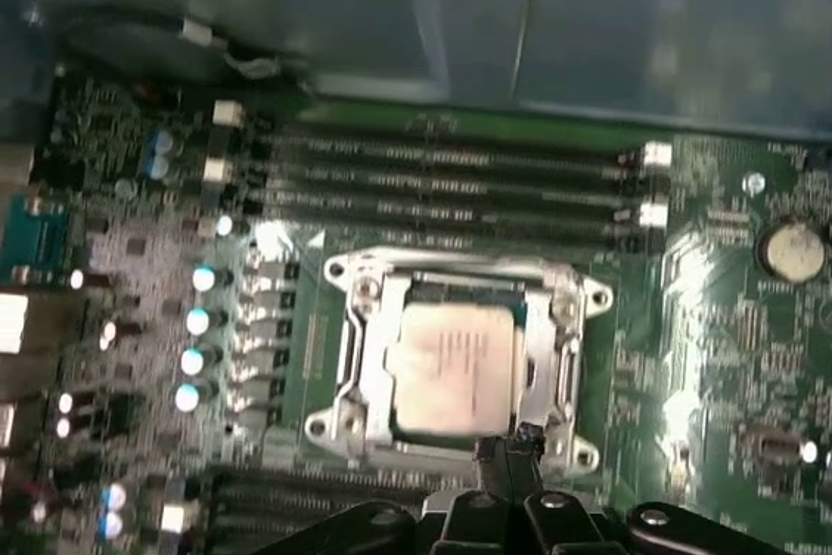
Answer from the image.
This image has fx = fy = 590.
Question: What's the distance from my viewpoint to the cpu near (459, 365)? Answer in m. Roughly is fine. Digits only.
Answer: 0.20

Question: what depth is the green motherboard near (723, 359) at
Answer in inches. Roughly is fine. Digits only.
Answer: 8

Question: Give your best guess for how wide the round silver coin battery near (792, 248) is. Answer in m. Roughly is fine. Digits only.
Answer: 0.02

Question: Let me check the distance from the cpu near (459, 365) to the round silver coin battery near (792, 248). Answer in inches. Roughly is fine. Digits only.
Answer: 5

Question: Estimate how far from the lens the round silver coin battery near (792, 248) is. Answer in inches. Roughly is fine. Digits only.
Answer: 8

